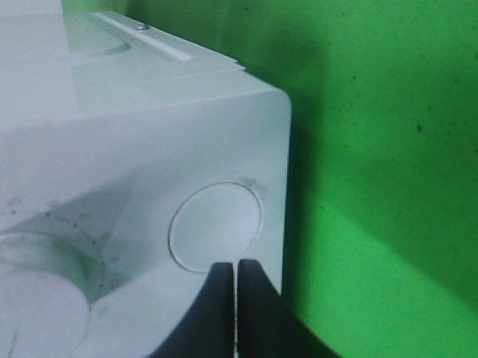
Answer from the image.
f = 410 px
The round button located at (214, 226) is approximately 3.4 cm in width.
